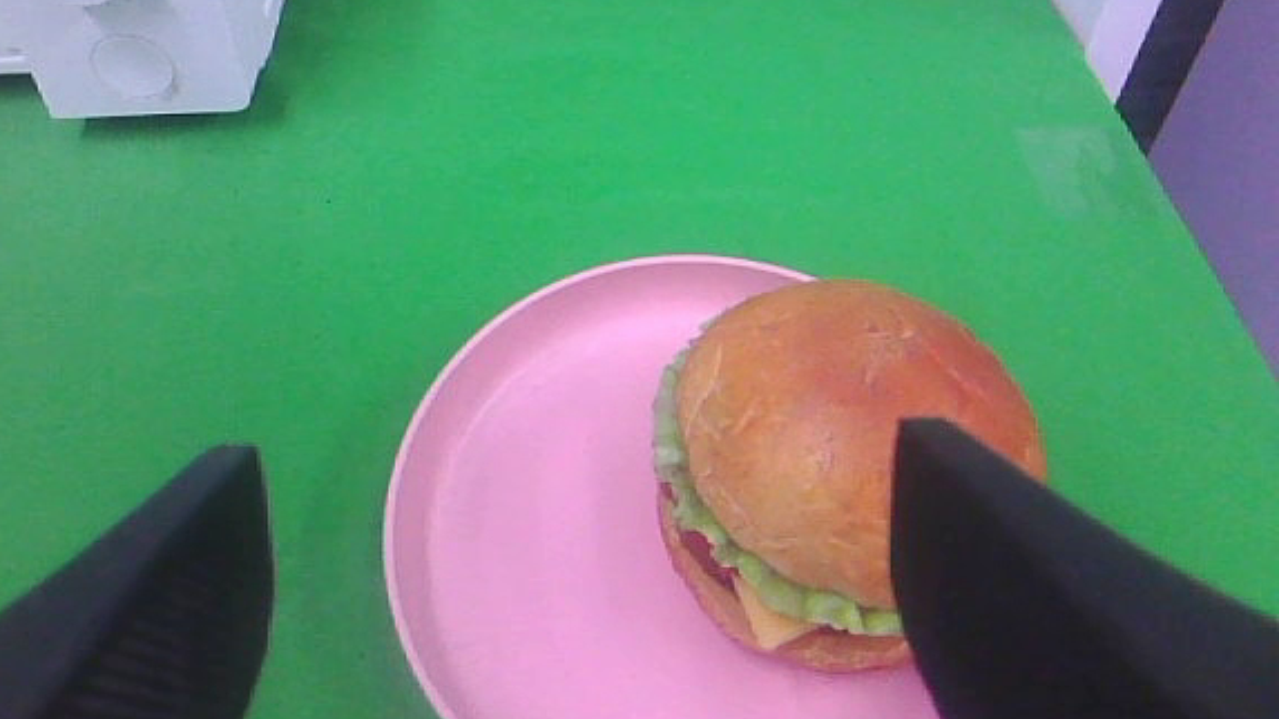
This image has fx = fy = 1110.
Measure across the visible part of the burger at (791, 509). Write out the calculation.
True size ≈ 12.0 cm
Opposite edges: (711, 617), (939, 310)
Size in pixels = √((939 - 711)² + (617 - 310)²) = 382 px
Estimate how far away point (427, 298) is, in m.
0.466
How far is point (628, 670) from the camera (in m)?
0.360
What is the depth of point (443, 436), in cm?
40.6
